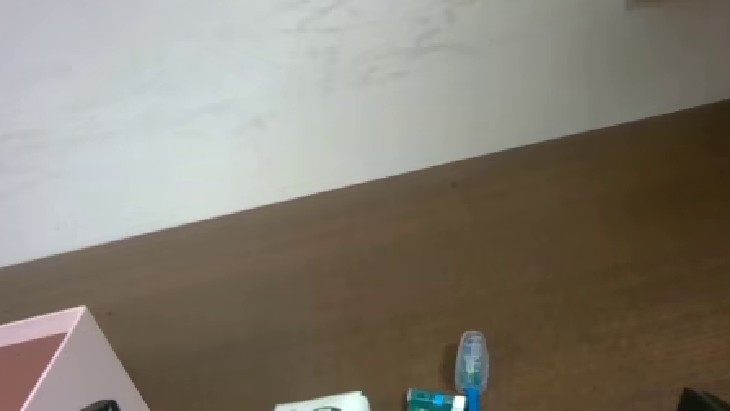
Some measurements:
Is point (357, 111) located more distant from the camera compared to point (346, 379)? yes
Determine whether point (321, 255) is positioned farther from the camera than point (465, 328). yes
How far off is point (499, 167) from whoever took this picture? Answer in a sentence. The distance from the camera to point (499, 167) is 58.8 cm.
